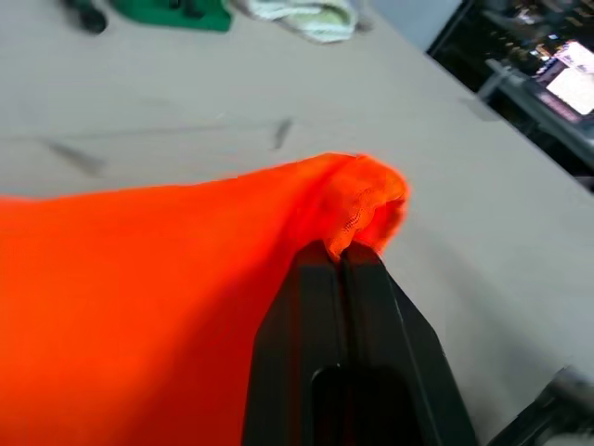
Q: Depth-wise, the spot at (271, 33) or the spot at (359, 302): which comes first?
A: It looks like the spot at (359, 302) is nearer.
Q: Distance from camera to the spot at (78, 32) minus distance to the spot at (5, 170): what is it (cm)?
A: 8.9 cm behind.
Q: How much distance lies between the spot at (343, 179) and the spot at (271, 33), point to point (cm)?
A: 36.1 cm
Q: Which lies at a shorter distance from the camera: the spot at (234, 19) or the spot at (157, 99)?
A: The spot at (157, 99).
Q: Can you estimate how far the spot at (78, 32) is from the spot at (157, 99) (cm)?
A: It's about 7.4 cm.
